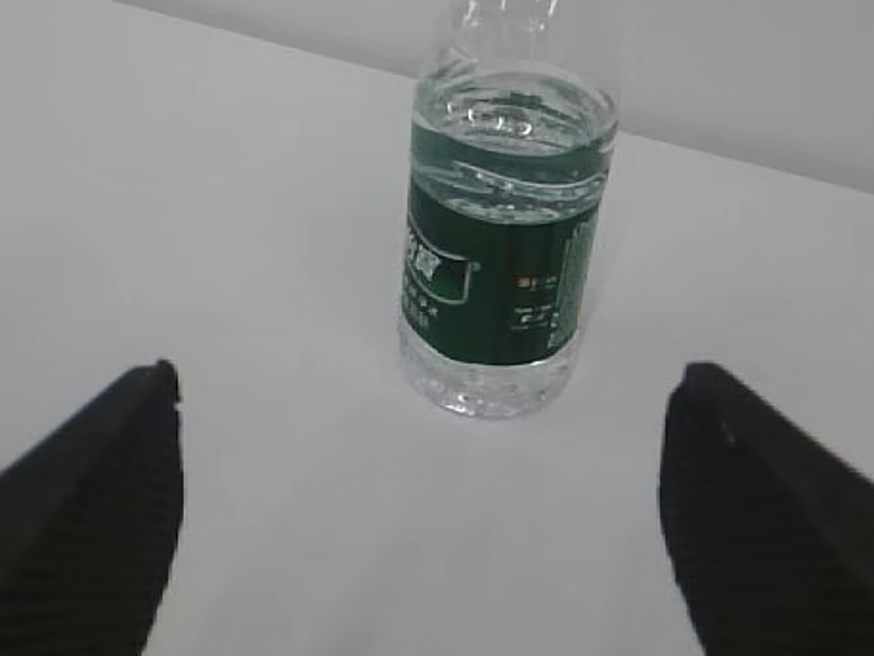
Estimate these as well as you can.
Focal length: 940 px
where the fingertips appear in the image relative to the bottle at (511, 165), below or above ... below
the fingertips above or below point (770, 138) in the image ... below
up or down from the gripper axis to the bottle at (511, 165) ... down
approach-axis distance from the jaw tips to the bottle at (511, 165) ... 5.5 in
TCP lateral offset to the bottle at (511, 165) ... 1.1 in to the right
